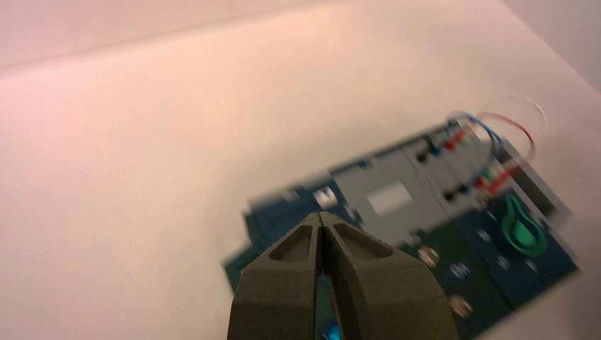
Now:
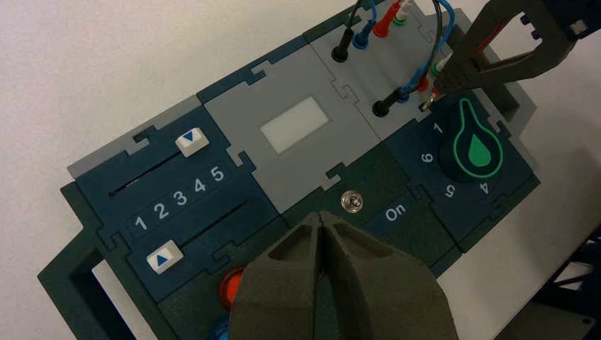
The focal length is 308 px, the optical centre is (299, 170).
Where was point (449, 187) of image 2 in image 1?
[502, 259]
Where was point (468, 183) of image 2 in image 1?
[518, 260]
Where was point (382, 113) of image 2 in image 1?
[449, 198]
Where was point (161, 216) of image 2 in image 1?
hidden
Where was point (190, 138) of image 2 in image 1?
[323, 193]
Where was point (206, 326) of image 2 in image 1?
[321, 325]
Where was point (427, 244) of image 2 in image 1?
[486, 300]
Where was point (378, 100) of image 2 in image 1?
[446, 190]
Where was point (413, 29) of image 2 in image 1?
[473, 149]
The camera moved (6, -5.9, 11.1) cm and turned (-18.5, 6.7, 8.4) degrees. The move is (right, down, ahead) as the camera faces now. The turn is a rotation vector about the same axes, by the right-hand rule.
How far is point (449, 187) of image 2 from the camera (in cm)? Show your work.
Match in image 1: (502, 259)
Lens distortion: small
Corrected for the turn = (502, 259) rotated by (18.5, -6.7, -8.4) degrees = (453, 130)
Shift in y = 130 - 187 = -57 px
Pixels from centre = 130 - 170 = -40 px
Depth = (focal length * move down - pixels from centre * move ahead) / shift = (308 * (-5.9) - (-40) * 11.1) / (-57) = (-1817.2 - (-444)) / (-57) = -1373.2 / (-57) = 24.1 cm
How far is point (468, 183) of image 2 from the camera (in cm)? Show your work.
Match in image 1: (518, 260)
Lens distortion: small
Corrected for the turn = (518, 260) rotated by (18.5, -6.7, -8.4) degrees = (466, 129)
Shift in y = 129 - 183 = -54 px
Pixels from centre = 129 - 170 = -41 px
Depth = (focal length * move down - pixels from centre * move ahead) / shift = (308 * (-5.9) - (-41) * 11.1) / (-54) = (-1817.2 - (-455.1)) / (-54) = -1362.1 / (-54) = 25.2 cm
